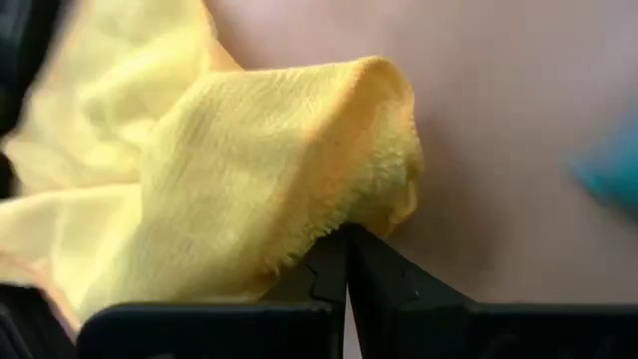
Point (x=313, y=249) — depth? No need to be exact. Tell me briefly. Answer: The range from the camera to point (x=313, y=249) is 8 centimetres.
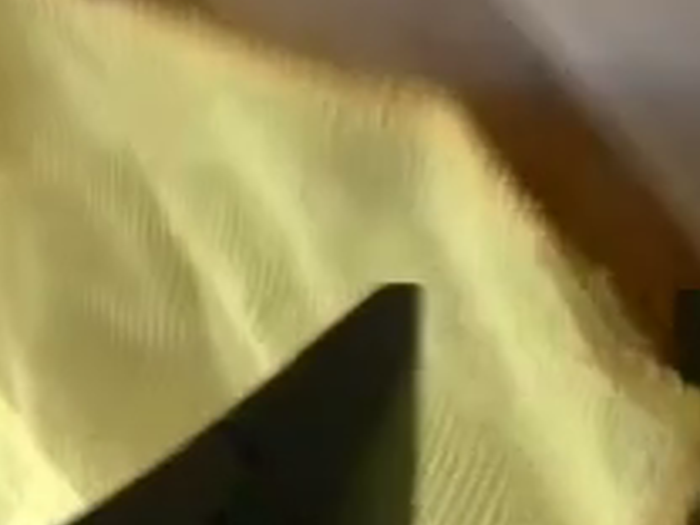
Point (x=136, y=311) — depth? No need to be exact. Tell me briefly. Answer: The range from the camera to point (x=136, y=311) is 19 centimetres.
